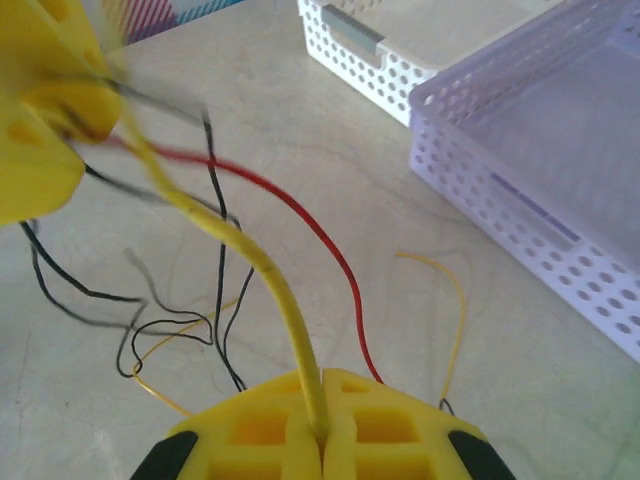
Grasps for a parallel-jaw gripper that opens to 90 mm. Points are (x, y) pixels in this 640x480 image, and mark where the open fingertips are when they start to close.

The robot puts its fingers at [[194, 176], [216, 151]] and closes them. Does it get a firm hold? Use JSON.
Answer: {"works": true}

